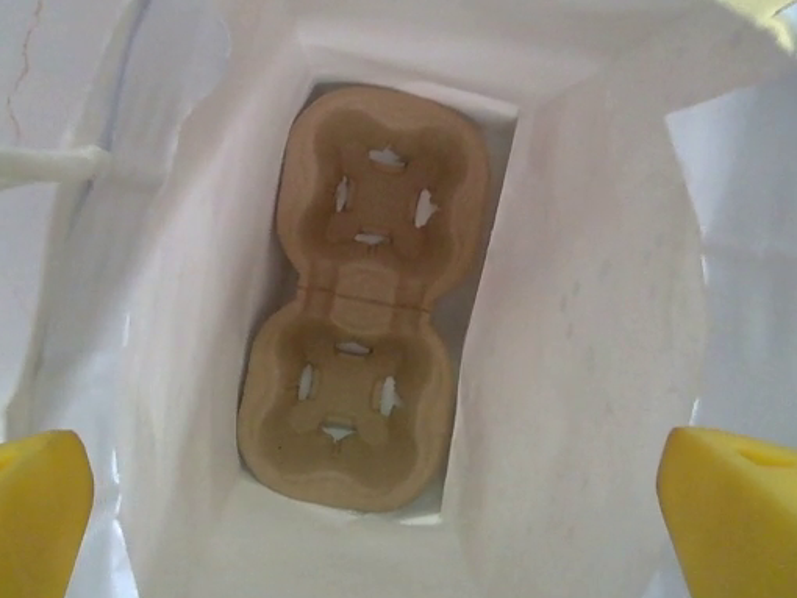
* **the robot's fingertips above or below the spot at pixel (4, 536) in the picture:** above
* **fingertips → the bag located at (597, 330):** 5.3 inches
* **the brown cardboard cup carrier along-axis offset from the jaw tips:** 7.7 inches
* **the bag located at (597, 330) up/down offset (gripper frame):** 1.8 inches down
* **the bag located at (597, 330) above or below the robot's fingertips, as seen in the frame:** above
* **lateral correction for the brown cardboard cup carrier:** 0.3 inches to the left
